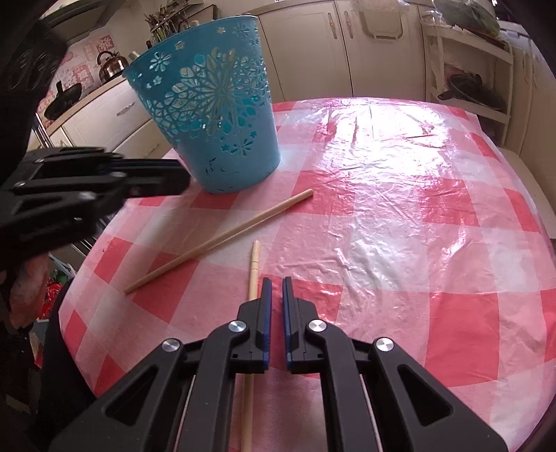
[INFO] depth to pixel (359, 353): 6.7 cm
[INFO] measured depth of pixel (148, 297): 15.2 cm
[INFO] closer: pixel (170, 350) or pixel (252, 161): Pixel (170, 350)
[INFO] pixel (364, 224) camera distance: 14.7 cm
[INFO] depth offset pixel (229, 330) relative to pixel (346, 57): -61.8 cm
